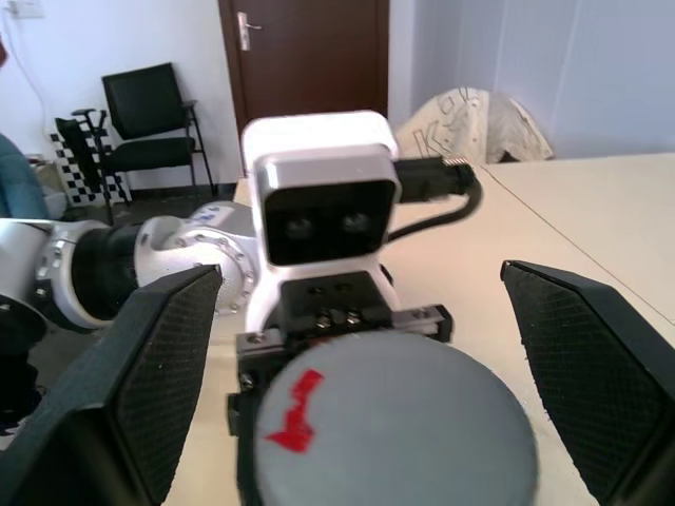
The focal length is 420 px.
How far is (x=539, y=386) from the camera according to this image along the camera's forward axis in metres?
0.086

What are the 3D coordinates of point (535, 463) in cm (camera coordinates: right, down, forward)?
(3.5, 3.6, 7.1)

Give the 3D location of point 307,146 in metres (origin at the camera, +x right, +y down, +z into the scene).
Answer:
(-0.007, -0.030, 0.120)

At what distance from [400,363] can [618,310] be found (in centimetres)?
4.0

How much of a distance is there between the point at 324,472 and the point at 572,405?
0.046 metres

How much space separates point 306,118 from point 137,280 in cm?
15.2

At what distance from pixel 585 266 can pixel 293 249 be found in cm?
39.4

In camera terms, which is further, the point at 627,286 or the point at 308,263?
the point at 627,286

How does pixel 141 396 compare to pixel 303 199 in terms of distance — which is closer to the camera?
pixel 141 396

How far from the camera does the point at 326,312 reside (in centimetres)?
14.0

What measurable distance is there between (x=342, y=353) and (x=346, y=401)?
1.2 cm

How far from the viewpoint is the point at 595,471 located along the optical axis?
68 millimetres

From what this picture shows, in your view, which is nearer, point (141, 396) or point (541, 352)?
point (141, 396)

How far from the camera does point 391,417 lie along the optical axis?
0.244 ft

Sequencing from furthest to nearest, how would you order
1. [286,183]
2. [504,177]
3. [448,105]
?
[448,105], [504,177], [286,183]

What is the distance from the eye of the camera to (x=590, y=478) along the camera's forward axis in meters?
0.070

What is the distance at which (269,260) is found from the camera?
0.481 feet

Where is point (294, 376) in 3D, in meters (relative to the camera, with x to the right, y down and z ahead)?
(-0.007, 0.025, 0.082)

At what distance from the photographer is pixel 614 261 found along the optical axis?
431 millimetres

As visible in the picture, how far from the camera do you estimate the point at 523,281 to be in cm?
9.2

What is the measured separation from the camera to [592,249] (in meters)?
0.454

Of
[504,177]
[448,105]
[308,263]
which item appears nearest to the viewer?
[308,263]

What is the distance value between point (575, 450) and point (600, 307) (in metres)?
0.026
